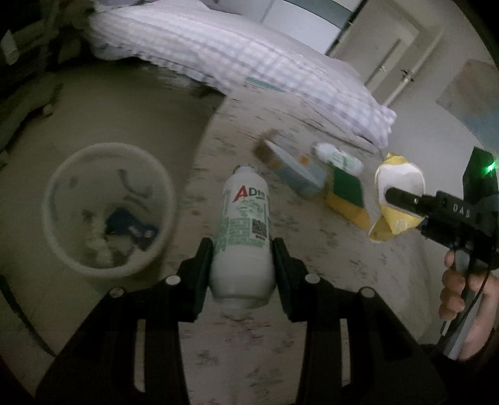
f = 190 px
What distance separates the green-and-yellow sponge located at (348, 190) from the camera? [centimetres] 26.6 cm
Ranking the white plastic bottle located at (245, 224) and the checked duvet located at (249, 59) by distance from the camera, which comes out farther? the checked duvet
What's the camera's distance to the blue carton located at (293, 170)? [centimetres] 26.7 cm
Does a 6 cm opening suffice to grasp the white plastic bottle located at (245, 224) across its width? yep
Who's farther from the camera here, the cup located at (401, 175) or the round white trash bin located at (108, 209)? the round white trash bin
